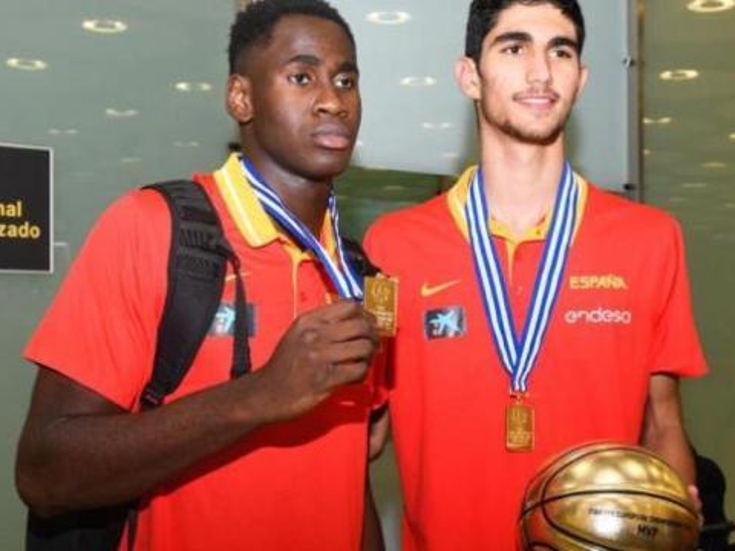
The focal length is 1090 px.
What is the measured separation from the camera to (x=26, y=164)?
4.29m

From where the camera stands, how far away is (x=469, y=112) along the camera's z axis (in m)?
5.52

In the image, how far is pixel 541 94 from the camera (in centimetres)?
299

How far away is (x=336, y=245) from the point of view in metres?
2.53

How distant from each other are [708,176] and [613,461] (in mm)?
4999

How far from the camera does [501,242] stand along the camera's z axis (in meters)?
3.11

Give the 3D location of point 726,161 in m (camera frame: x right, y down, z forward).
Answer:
(2.27, -0.72, 6.79)

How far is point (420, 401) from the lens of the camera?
299cm

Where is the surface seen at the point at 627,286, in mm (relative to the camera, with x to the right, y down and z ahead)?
(713, 32, 2958)

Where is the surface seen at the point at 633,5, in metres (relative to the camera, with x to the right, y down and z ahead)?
(1.52, -1.55, 6.15)

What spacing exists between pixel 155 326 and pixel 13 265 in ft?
7.59

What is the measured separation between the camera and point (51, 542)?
2213 mm

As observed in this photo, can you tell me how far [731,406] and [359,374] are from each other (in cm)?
541

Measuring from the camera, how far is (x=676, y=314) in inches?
118

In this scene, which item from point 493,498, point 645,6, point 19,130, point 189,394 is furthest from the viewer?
point 645,6

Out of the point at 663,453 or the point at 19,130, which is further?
the point at 19,130

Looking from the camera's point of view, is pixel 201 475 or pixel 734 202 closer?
pixel 201 475

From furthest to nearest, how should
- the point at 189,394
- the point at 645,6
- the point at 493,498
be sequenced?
the point at 645,6 > the point at 493,498 > the point at 189,394

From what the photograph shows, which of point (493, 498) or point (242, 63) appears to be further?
point (493, 498)

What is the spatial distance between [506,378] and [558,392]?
0.15 metres

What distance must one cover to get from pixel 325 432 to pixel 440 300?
2.55 ft

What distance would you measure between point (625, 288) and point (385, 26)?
8.97ft

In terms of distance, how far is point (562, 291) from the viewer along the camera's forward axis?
9.73 ft
